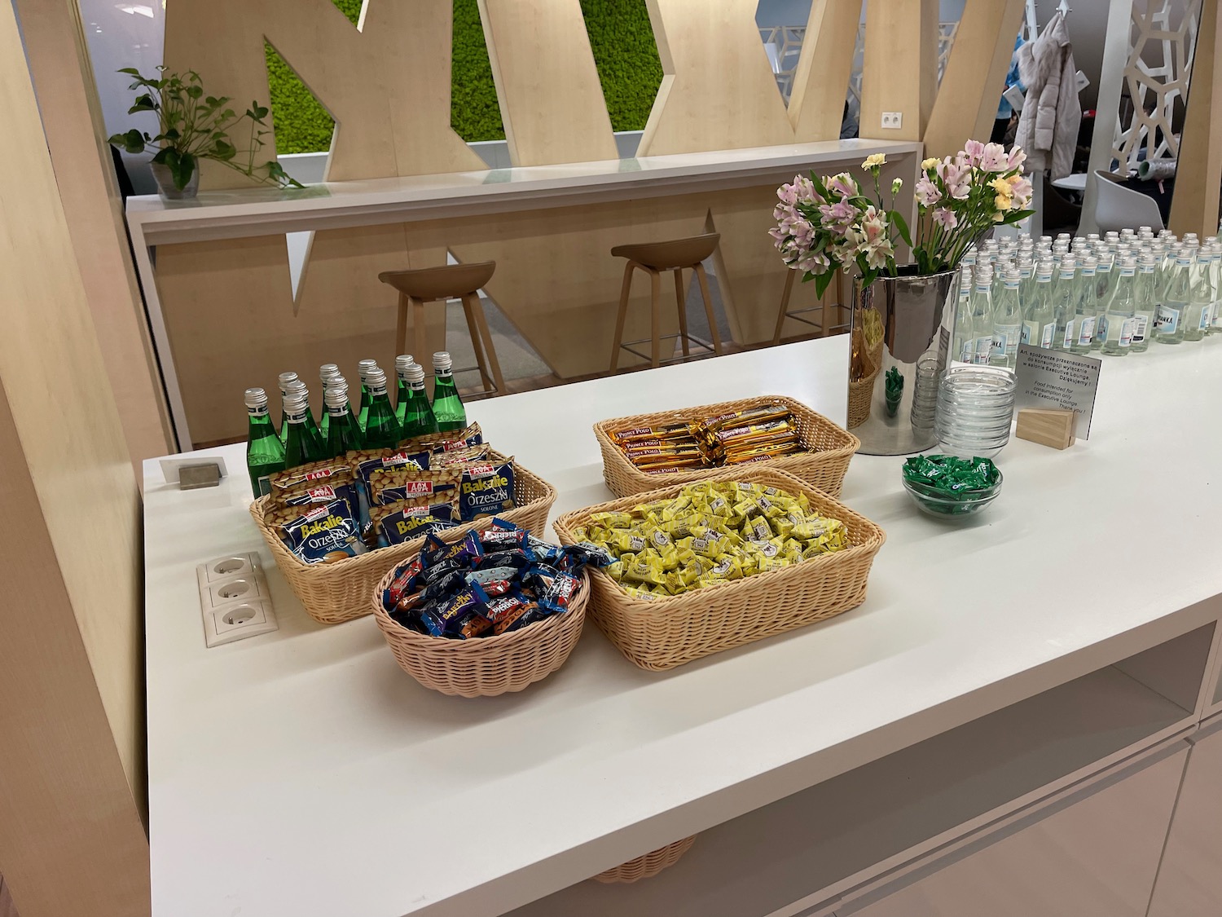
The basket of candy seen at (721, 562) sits 1.55 meters from the camera.
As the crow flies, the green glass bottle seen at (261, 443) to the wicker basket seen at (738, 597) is 0.82 meters.
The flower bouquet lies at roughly 1.99 meters from the camera.
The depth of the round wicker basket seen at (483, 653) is 1.41 meters.
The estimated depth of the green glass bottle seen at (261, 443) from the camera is 1.88 meters.
